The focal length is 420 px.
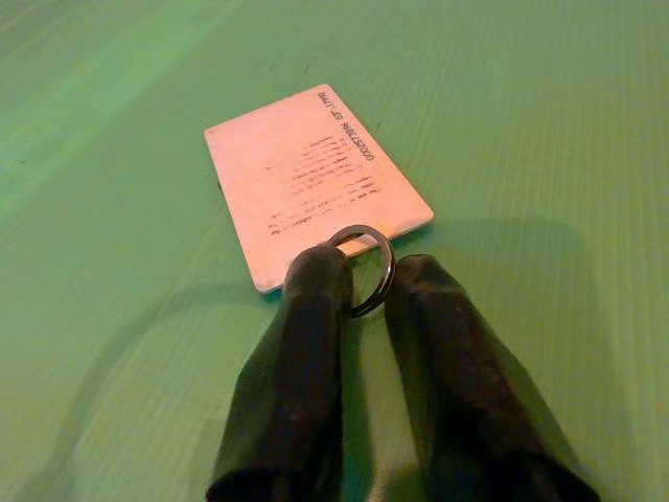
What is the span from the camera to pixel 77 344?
127 millimetres

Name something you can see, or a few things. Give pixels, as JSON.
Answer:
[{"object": "key ring", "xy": [362, 270]}]

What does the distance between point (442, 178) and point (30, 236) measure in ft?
0.509

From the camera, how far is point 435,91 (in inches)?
6.26

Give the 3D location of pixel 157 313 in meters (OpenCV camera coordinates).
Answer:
(-0.053, 0.020, 0.127)

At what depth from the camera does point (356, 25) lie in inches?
7.88

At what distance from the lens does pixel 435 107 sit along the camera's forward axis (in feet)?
0.504

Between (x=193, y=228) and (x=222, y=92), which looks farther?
(x=222, y=92)

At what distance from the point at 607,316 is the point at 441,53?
4.80 inches

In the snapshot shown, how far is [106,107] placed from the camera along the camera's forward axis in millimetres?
208

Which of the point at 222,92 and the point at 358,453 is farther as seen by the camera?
the point at 222,92

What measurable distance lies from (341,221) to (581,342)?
2.61 inches

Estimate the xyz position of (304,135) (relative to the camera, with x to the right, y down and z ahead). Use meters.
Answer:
(-0.010, -0.038, 0.146)

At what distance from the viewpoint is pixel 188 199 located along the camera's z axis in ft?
0.503

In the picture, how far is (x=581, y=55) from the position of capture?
154 millimetres

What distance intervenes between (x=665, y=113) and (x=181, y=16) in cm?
24.9

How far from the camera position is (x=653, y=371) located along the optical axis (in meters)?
0.091

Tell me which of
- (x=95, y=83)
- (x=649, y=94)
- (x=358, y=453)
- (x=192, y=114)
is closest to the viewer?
(x=358, y=453)
